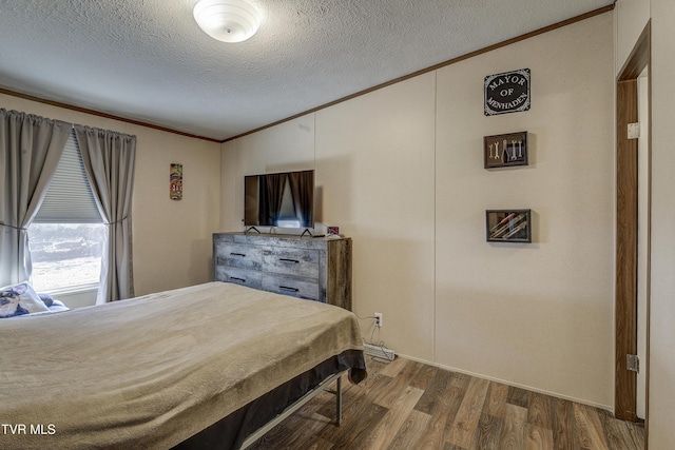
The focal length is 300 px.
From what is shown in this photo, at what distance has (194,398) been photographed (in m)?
1.10

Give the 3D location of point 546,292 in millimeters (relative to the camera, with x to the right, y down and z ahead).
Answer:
(1538, 496, 2234)

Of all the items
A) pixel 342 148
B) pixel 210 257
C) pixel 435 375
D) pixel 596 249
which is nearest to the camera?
pixel 596 249

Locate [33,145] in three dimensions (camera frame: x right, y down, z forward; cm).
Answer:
(-291, -76, 290)

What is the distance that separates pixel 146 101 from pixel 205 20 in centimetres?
183

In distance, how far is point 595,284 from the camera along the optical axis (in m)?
2.08

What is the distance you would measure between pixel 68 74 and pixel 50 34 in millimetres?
609

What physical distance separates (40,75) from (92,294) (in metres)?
2.21

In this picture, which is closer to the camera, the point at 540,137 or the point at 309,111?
the point at 540,137

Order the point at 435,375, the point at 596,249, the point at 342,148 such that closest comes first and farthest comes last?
1. the point at 596,249
2. the point at 435,375
3. the point at 342,148

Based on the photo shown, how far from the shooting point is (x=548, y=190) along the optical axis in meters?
2.22

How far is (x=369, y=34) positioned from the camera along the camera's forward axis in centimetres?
217

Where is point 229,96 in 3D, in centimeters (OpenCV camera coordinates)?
(-110, -131, 309)

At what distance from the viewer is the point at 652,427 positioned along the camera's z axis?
4.50 feet

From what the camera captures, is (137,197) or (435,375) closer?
(435,375)

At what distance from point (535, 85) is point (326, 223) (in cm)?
222

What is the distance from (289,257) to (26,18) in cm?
250

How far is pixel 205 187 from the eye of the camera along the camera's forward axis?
445 cm

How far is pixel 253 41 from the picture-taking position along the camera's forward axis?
7.21 feet

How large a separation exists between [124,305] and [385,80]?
282cm

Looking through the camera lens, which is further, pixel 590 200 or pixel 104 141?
pixel 104 141

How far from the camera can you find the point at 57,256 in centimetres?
316

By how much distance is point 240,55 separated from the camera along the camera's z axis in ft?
7.75
